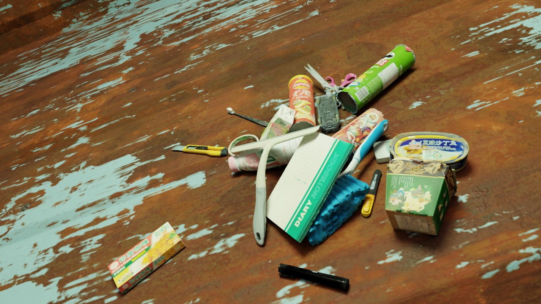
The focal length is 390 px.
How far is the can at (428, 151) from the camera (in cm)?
78.3
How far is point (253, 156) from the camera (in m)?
0.90
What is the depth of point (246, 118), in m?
1.11
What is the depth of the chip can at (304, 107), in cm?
102.7
